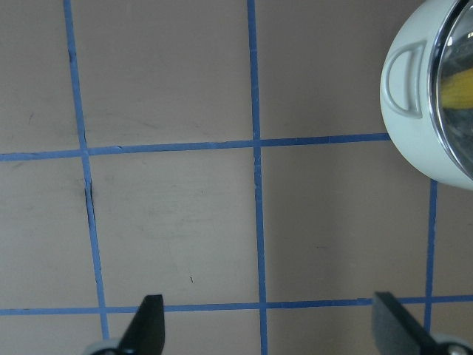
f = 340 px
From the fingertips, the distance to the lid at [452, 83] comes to 346 millimeters.
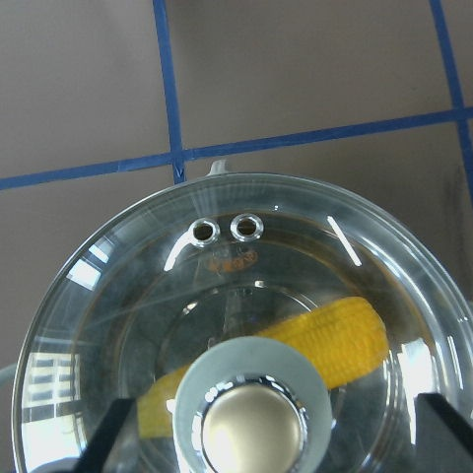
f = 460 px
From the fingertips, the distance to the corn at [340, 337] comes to 119 millimeters.
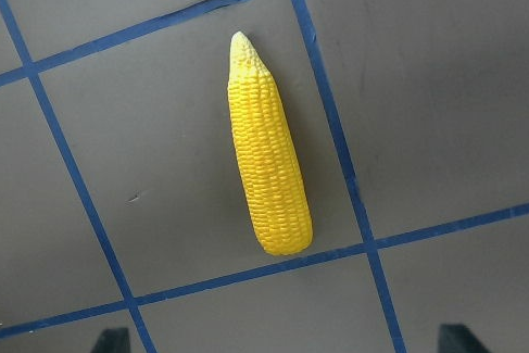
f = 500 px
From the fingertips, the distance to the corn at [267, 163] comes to 238 millimeters.
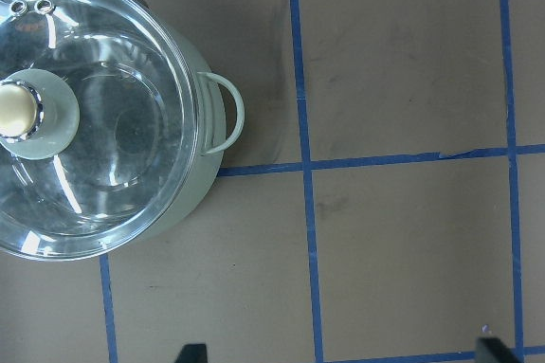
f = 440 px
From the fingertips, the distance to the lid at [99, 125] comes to 371 millimeters.
